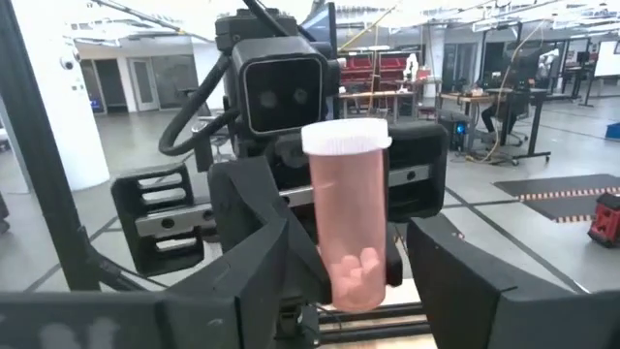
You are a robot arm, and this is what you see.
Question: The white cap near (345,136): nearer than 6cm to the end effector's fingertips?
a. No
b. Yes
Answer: b

